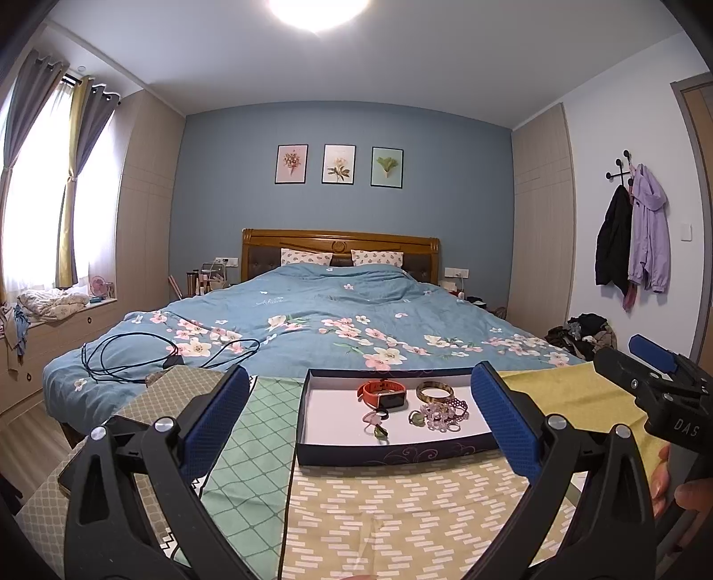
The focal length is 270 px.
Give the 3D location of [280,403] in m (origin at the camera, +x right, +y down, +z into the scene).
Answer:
(-0.116, 0.169, 0.365)

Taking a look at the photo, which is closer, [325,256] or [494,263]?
[325,256]

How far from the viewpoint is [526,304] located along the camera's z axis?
2.318 m

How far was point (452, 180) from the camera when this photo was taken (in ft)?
8.143

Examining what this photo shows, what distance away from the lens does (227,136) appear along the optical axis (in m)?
2.330

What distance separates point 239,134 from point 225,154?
25.8cm

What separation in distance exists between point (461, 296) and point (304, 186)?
1819 millimetres

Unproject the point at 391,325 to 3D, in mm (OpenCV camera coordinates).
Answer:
(132, 156, 1125)

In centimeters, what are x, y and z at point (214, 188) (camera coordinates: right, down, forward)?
(-149.0, -100.9, 240.0)

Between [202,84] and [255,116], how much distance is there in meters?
0.720

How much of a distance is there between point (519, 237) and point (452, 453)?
2.770m

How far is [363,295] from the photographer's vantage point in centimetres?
178.2

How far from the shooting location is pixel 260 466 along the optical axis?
23.1 centimetres

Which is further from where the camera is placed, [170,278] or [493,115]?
[170,278]

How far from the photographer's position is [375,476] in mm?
236

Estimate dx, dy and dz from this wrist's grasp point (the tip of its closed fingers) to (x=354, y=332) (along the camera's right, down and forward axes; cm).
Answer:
(-1.7, 11.3, 76.5)

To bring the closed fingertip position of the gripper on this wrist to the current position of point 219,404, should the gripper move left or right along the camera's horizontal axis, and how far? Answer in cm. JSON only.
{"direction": "left", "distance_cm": 4.9}

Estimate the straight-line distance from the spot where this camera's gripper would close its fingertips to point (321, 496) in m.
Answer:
0.180

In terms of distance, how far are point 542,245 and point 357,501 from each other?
2.583 meters

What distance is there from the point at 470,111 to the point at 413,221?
4.547ft

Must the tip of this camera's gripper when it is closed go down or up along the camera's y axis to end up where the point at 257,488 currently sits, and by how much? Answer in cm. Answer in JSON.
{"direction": "down", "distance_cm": 15.8}

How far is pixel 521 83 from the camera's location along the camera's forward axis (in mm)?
1494

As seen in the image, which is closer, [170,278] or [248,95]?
[248,95]

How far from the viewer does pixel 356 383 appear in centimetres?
42.8

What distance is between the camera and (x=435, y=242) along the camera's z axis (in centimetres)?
250.5
